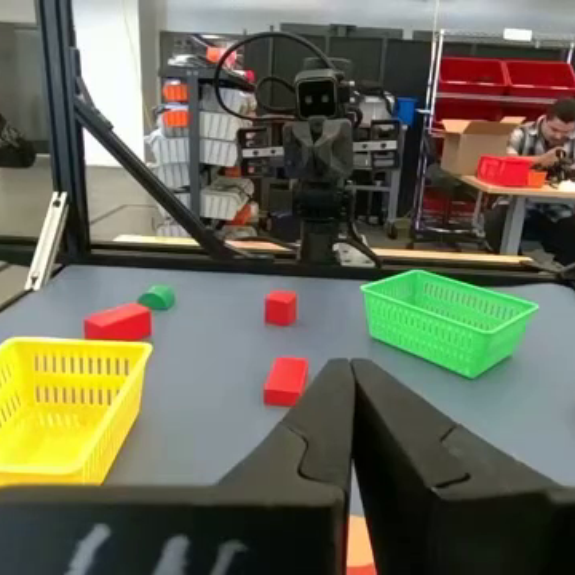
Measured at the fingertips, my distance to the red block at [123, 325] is 43.4 centimeters.
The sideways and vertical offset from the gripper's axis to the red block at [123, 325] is 18.3 centimeters left and 15.4 centimeters down.
